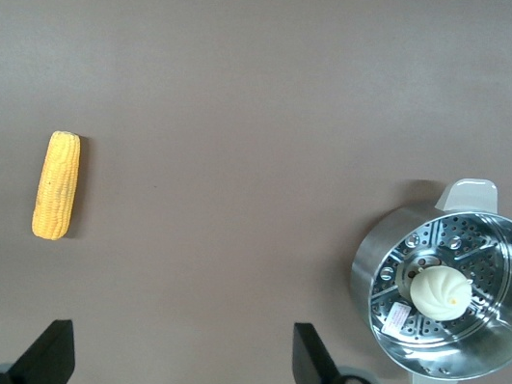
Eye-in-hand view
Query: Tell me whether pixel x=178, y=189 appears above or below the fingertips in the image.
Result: Pixel x=178, y=189 appears above the fingertips in the image.
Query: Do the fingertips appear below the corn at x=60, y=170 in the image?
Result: Yes.
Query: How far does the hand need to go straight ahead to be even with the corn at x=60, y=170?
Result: Around 13.7 in to go.
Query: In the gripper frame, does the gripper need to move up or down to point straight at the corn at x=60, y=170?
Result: The gripper should go up.
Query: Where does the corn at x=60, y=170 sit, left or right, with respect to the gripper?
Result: The answer is left.
